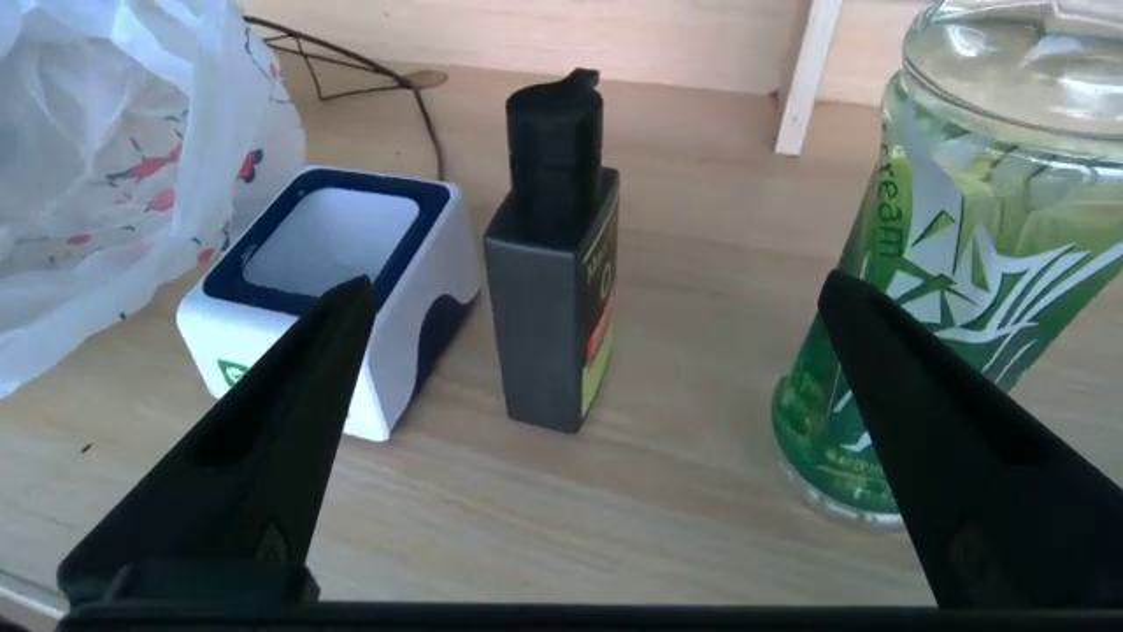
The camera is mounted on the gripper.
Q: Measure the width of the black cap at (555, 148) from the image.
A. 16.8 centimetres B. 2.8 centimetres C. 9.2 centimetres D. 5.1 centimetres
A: B
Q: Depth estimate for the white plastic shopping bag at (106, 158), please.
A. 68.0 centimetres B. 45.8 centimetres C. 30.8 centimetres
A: B
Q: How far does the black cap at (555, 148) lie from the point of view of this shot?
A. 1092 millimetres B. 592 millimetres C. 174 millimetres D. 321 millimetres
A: C
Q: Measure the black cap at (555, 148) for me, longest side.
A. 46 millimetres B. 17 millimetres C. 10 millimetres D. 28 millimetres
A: A
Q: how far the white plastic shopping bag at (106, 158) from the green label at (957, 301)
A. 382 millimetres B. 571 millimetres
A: B
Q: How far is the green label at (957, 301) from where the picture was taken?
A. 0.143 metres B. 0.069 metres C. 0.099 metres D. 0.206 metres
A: A
